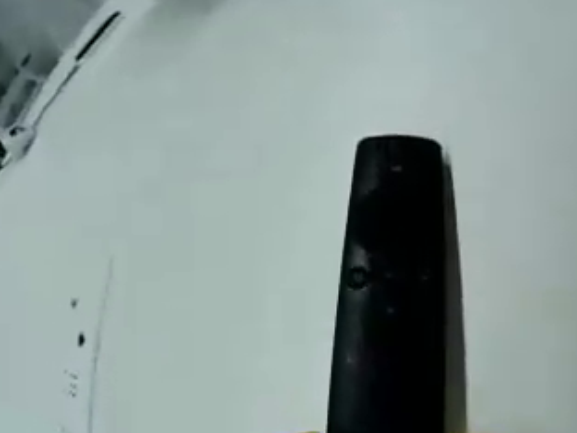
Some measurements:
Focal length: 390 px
Tell which is farther away: the remote control @ (x=387, y=321) or the spot at (x=391, y=119).
the spot at (x=391, y=119)
Now find how far the remote control @ (x=387, y=321) is from the spot at (x=391, y=119).
11.6 centimeters
Estimate depth: the spot at (x=139, y=98).
35.9 centimeters
Along the viewing direction, how far away is the spot at (x=293, y=60)?
25.9 centimeters
For this image, determine the depth of the spot at (x=461, y=389).
12.3 centimeters
Estimate the distance between the camera and the spot at (x=341, y=332).
12.2 centimeters
Checking: how far is the spot at (x=259, y=185) from my camera right now?
21.8 centimeters
